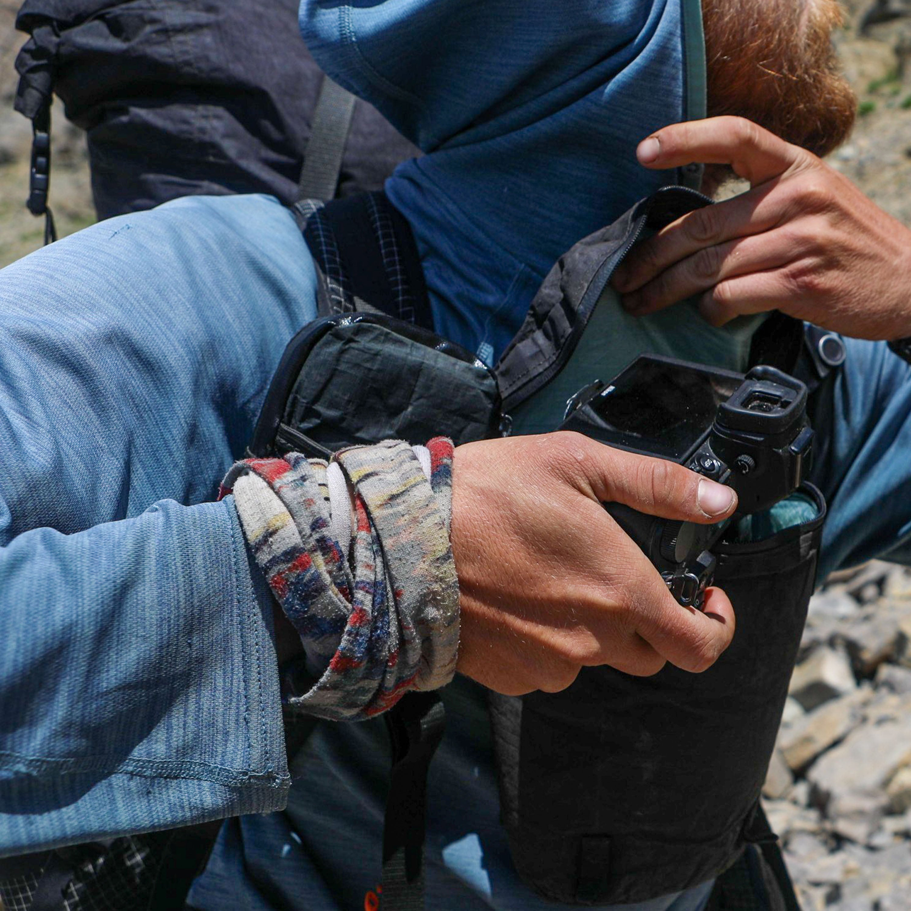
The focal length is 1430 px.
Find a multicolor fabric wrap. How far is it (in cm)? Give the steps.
Location: (362, 582)
Edges: (323, 462), (394, 702)
Apparent size = √((394 - 323)² + (702 - 462)²) = 250 px
Physical size ≈ 10.0 cm
Depth = focal length · physical size / apparent size = 1430 · 10.0 / 250 = 57.2 cm
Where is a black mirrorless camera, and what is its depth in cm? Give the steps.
Location: (701, 442)
Edges: (663, 358), (711, 584)
Apparent size = √((711 - 663)² + (584 - 358)²) = 231 px
Physical size ≈ 10.2 cm
Depth = focal length · physical size / apparent size = 1430 · 10.2 / 231 = 63.1 cm
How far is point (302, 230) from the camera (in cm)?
73.2
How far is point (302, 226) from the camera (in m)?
0.73
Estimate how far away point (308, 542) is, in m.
0.57
